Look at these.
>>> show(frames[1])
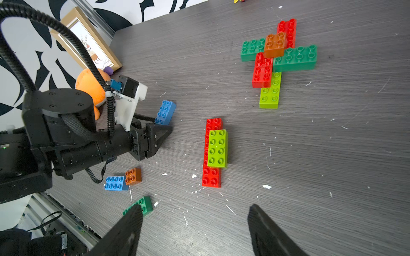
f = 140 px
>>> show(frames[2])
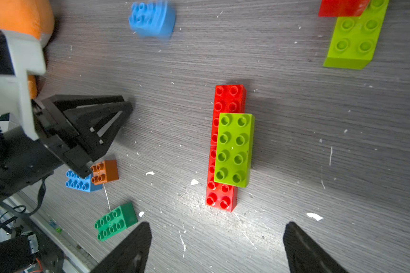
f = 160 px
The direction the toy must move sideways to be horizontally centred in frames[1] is right.
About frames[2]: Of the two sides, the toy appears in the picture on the left.
